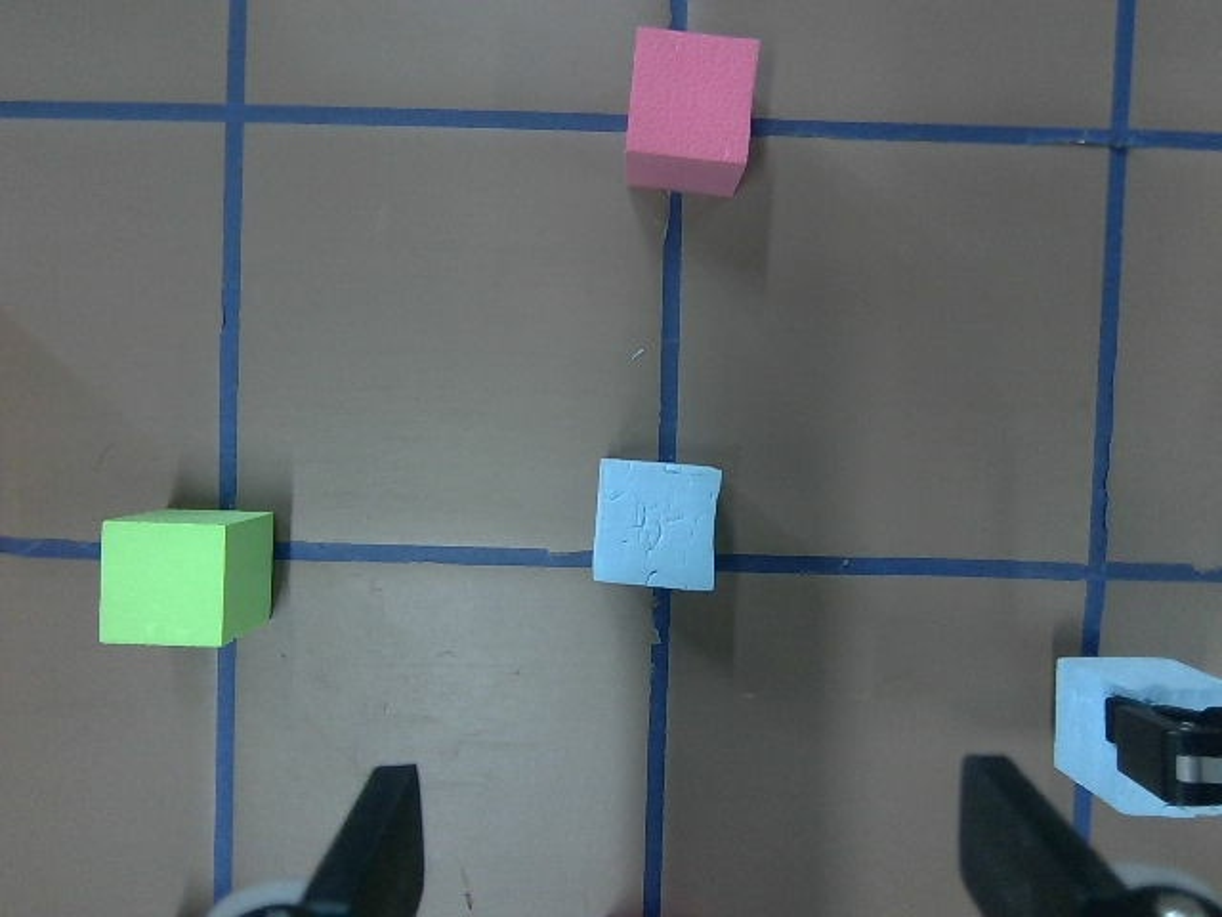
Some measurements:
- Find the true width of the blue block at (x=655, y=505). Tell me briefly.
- Maybe 56 mm.
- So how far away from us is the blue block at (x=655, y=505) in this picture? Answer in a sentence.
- That's 428 mm.
